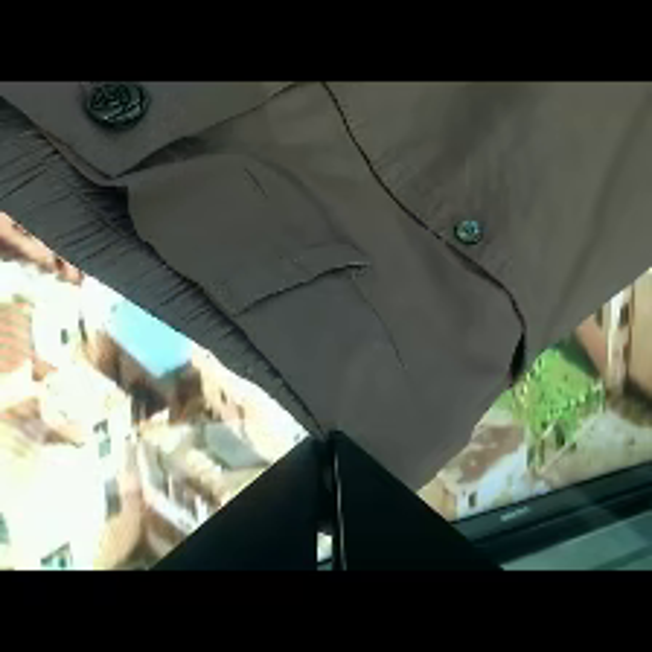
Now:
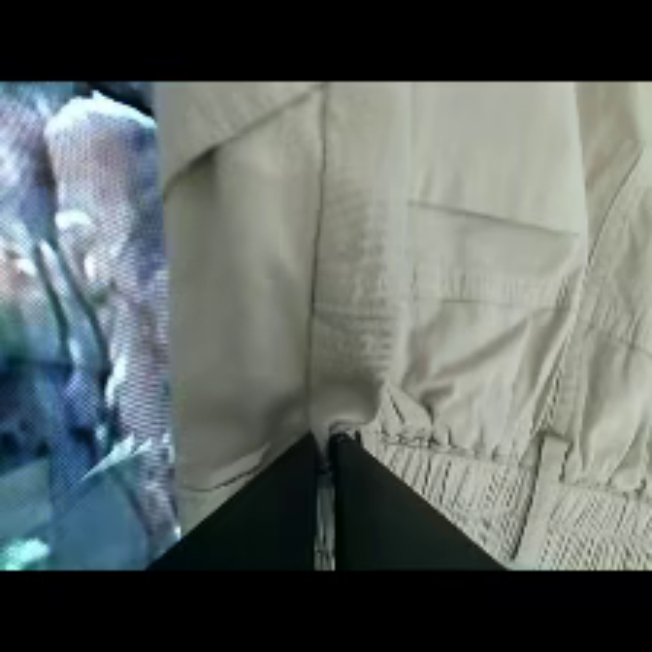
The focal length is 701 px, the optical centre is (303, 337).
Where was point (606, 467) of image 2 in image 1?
out of view
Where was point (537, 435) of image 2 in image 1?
out of view
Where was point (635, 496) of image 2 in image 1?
out of view
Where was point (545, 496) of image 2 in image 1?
out of view
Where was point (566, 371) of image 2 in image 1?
out of view
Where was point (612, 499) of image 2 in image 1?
out of view
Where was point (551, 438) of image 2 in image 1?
out of view
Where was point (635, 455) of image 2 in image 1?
out of view
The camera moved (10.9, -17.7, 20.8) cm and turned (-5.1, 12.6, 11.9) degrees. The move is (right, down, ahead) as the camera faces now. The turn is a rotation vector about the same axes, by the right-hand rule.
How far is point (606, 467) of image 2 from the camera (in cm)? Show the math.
Same point in image 1: out of view, so can't triangulate
Estimated depth ≈ 28.9 cm
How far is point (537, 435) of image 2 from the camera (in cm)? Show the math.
Same point in image 1: out of view, so can't triangulate
Estimated depth ≈ 27.2 cm
